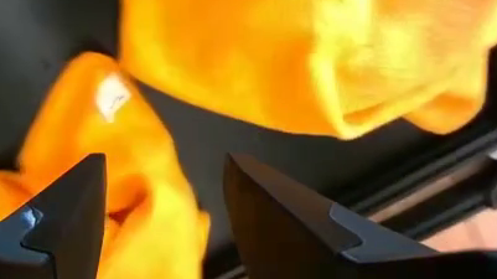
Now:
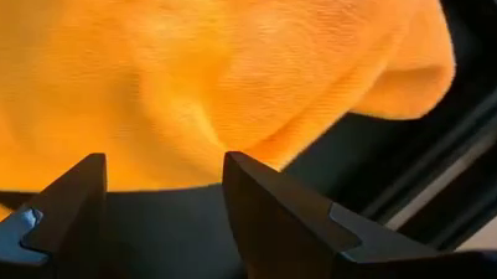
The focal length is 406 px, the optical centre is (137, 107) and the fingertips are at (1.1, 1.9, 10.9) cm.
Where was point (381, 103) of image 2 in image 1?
[426, 116]
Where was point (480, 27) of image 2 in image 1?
out of view
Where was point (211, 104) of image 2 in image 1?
[338, 75]
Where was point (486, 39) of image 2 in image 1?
out of view
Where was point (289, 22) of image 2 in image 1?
[407, 38]
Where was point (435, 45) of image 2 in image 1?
[478, 86]
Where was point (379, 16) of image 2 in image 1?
[461, 53]
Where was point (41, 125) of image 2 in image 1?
[220, 54]
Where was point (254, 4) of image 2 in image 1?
[390, 20]
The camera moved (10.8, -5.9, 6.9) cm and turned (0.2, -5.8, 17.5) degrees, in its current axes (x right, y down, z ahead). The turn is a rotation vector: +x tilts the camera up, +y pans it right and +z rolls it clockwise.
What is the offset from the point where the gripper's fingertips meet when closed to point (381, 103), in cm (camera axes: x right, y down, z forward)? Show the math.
In image 1: (426, 116)
Lens distortion: small
Without the rotation = (426, 116) rotated by (-0.2, 5.8, -17.5) degrees = (481, 17)
Disparity in x = 481 - 381 = 100 px
Pixels from centre = 481 - 137 = 344 px
Depth = (focal length * move right - pixels from centre * move ahead) / disparity = (406 * 10.8 - 344 * 6.9) / 100 = (4384.8 - 2373.6) / 100 = 2011.2 / 100 = 20.1 cm
Right of the camera = (x - centre x) * depth / focal length = (381 - 137) * 20.1 / 406 = 12.1 cm
Down from the camera = (y - centre y) * depth / focal length = (103 - 107) * 20.1 / 406 = -0.2 cm
Offset = (right, down, depth) - fingertips = (12.1, -0.2, 20.1) - (1.1, 1.9, 10.9) = (11.0, -2.1, 9.2) cm
Would closing now pinch that exact spot? no
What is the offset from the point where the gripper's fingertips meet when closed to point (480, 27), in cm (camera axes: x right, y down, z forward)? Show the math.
In image 1: out of view, so can't triangulate
Depth ~ 21.0 cm
Right of the camera ~ 18.0 cm
Down from the camera ~ -4.2 cm
Offset = (right, down, depth) - fingertips = (18.0, -4.2, 21.0) - (1.1, 1.9, 10.9) = (16.9, -6.1, 10.1) cm
Would closing now pinch that exact spot? no
